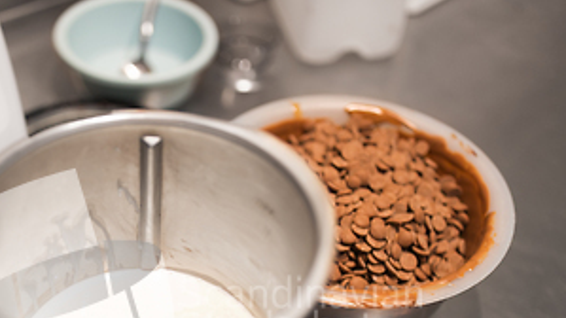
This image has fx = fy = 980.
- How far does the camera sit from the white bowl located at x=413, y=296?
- ~56.9 centimeters
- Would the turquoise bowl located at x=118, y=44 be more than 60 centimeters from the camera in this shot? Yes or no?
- Yes
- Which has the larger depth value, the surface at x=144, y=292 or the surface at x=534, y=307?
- The surface at x=534, y=307
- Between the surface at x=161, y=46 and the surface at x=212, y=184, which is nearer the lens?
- The surface at x=212, y=184
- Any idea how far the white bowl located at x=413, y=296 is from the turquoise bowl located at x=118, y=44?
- ~41.2 centimeters
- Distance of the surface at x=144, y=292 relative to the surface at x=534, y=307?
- ~30.9 centimeters
